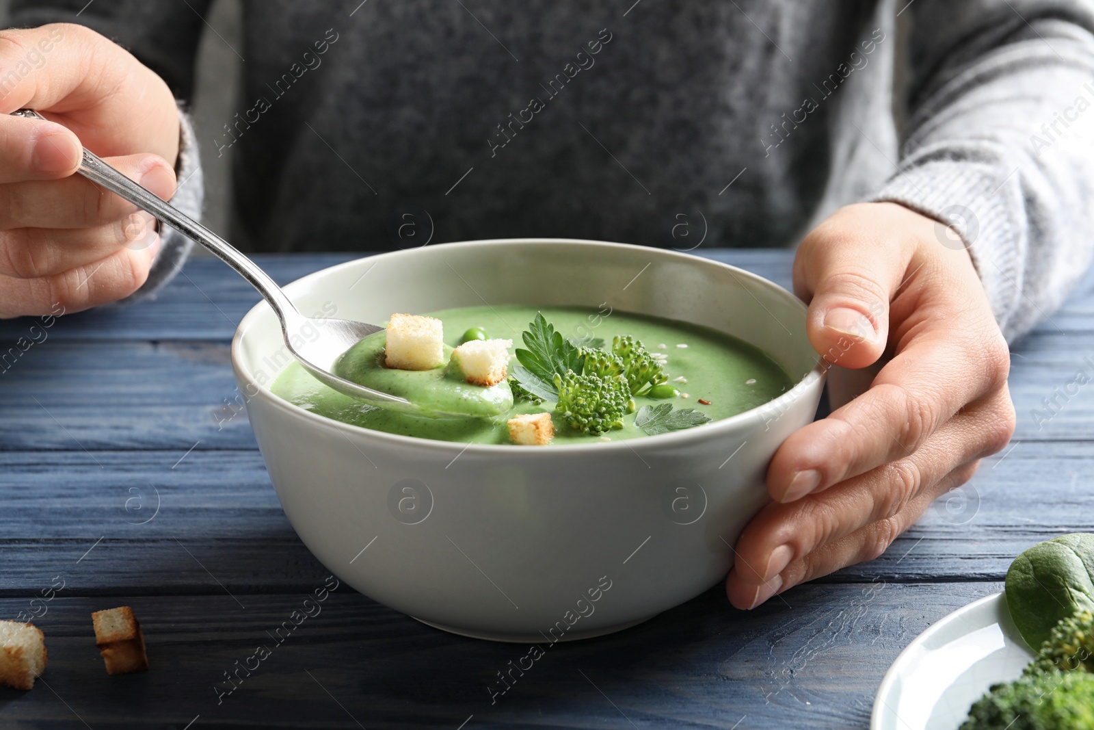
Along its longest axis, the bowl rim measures six inches.
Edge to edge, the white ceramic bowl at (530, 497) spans six inches.
